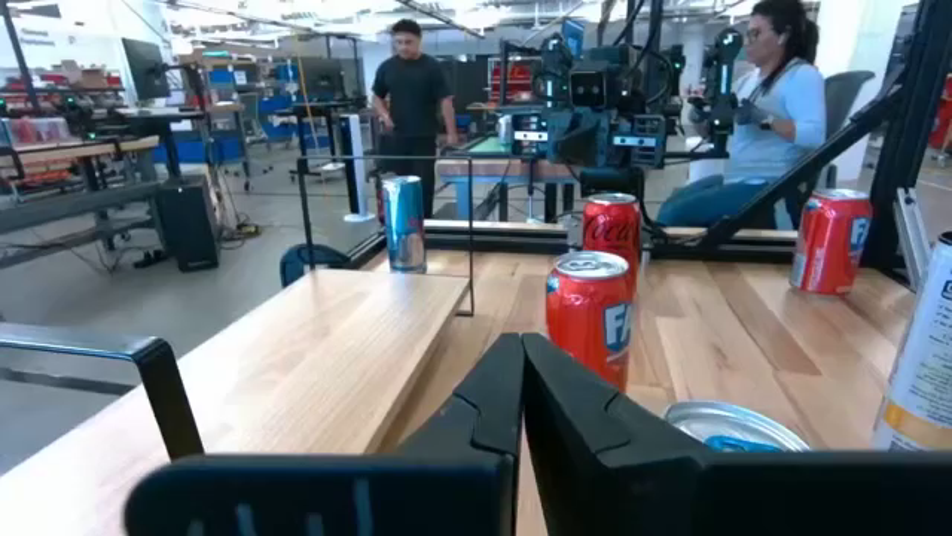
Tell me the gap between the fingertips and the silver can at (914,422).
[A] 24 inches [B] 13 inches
B
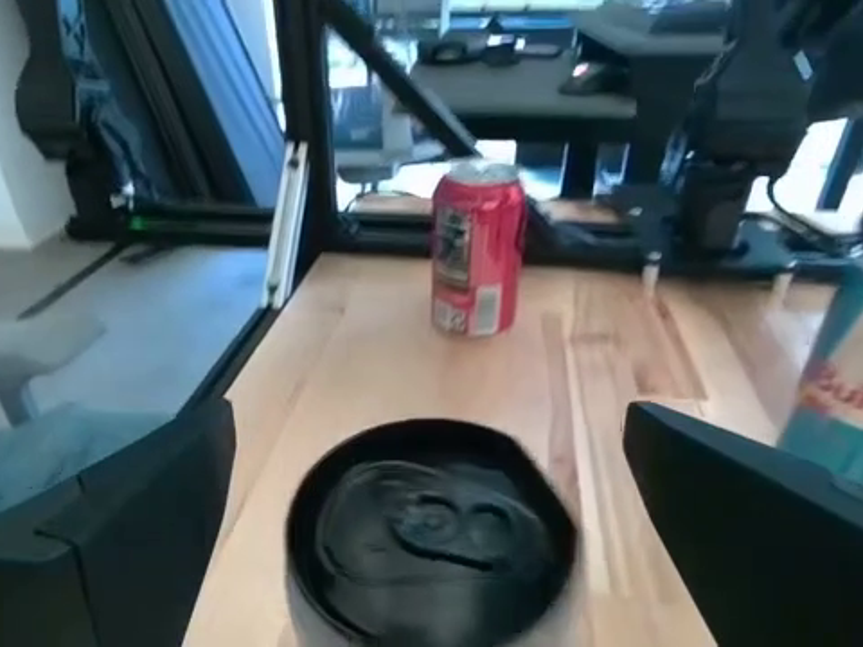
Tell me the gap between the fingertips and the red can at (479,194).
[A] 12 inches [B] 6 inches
A
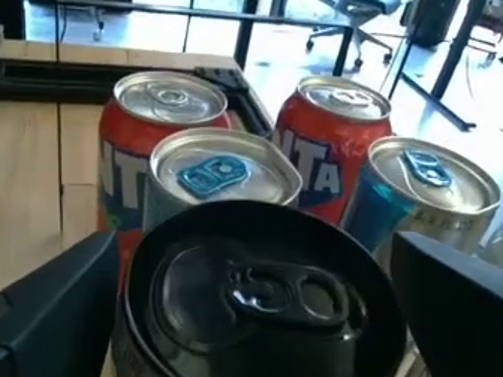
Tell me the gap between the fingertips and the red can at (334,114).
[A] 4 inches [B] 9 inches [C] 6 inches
C
